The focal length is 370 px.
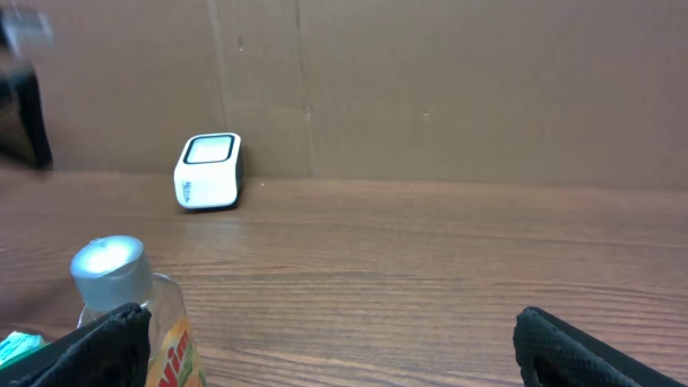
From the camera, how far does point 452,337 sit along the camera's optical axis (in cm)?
32.2

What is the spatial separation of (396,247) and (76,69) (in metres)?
0.650

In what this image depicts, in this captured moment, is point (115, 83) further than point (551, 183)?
Yes

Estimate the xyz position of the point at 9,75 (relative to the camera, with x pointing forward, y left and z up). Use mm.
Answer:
(248, 231, 82)

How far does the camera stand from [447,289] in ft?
1.247

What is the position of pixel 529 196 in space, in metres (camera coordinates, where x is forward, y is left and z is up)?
(0.558, -0.280, -0.004)

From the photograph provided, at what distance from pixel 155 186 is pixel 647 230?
29.35 inches

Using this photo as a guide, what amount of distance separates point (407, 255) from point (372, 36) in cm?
32.8

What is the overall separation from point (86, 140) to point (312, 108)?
1.533ft

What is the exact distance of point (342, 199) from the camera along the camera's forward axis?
1.883 ft

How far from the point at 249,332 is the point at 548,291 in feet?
0.970

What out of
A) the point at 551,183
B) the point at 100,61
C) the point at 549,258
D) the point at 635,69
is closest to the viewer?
the point at 549,258

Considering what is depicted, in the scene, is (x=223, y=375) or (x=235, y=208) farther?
(x=235, y=208)

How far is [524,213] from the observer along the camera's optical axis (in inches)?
20.17

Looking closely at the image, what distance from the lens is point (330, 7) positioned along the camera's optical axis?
538 millimetres

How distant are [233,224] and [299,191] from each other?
13.0cm

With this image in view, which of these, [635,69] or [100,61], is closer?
[635,69]

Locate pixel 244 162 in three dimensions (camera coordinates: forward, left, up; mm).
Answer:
(668, 181, 57)

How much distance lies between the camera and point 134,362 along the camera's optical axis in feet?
0.278

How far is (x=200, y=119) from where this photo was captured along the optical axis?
647 millimetres

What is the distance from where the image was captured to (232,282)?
40.2 cm

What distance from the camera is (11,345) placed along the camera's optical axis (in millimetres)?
298

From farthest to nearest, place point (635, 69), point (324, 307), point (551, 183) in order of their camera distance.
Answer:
point (551, 183) → point (635, 69) → point (324, 307)
